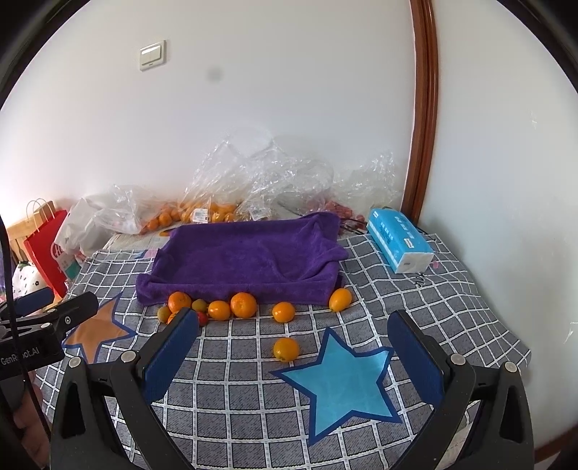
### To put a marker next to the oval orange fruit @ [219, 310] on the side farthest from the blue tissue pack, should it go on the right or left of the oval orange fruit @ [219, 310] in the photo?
left

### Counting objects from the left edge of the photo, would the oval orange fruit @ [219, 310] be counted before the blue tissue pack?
yes

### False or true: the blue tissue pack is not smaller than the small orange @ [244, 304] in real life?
true

